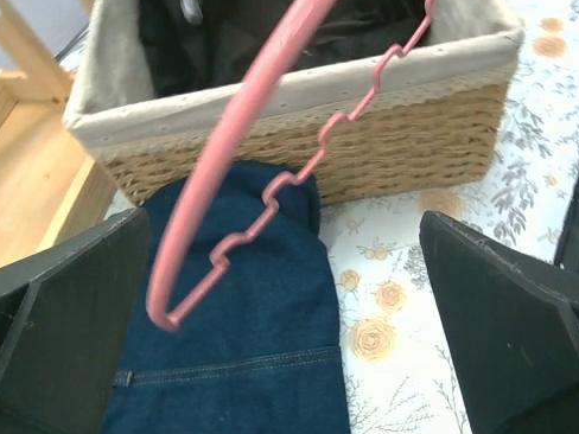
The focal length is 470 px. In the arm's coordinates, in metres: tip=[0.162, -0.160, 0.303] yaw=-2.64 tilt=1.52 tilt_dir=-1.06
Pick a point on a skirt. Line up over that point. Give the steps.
Skirt: at (237, 350)
Where the gripper would land: (347, 390)
Error right in the picture ≈ -0.085 m
Error up in the picture ≈ 0.031 m
Picture right, in the arm's axes = (cos(yaw), sin(yaw)) = (cos(-2.64), sin(-2.64)) = (-0.877, -0.481)
Picture up, in the arm's axes = (-sin(yaw), cos(yaw)) = (0.481, -0.877)
Move = error right × picture right + error up × picture up = -0.085 × (-0.877, -0.481) + 0.031 × (0.481, -0.877) = (0.089, 0.014) m
Goal = tip + move = (0.162, -0.160) + (0.089, 0.014) = (0.251, -0.146) m
Length of the move = √(0.089² + 0.014²) = 0.090 m
Lined up already (within 0.02 m)? 0.090 ≥ 0.02, so no
